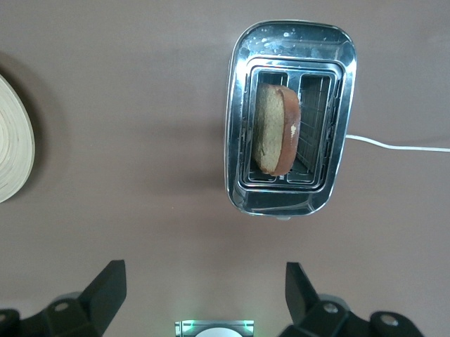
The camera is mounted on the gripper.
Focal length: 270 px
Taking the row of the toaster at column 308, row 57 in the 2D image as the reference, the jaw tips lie below it.
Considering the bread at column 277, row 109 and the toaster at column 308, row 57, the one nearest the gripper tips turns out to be the bread.
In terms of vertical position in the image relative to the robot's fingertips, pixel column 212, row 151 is further up.
